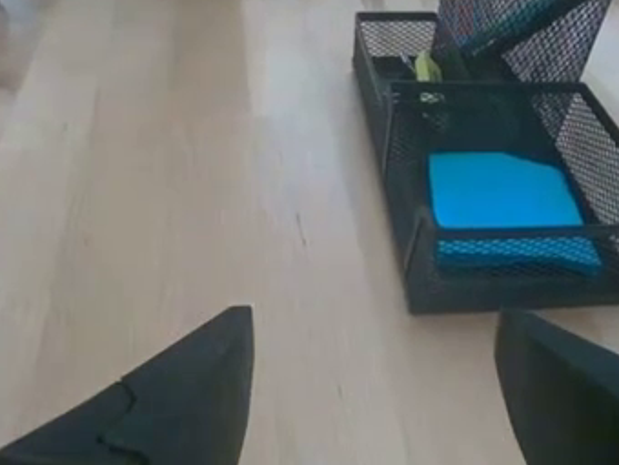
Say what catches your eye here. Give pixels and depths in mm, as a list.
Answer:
- organizer [519,192]: 304 mm

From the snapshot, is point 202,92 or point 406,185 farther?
point 202,92

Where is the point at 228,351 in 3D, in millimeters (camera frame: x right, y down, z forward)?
(-11, 17, 83)

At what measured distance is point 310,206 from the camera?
0.307m

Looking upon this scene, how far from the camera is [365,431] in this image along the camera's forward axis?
0.220 meters

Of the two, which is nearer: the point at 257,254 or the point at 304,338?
the point at 304,338

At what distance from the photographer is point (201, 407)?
0.070 m

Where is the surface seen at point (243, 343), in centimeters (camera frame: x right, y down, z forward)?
(-1.0, 1.7, 9.0)

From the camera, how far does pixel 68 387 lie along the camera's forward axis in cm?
23.2

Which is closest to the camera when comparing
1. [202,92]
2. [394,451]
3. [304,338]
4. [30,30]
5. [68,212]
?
[394,451]

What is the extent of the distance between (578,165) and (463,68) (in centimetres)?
8.1

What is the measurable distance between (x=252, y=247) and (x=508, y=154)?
15.3 cm

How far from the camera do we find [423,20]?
1.228ft

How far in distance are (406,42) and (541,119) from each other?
0.108 meters

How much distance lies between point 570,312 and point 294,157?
16.6 cm

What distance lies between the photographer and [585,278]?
253 mm

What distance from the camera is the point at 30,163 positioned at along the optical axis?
0.328m

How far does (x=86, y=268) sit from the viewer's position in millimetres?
275
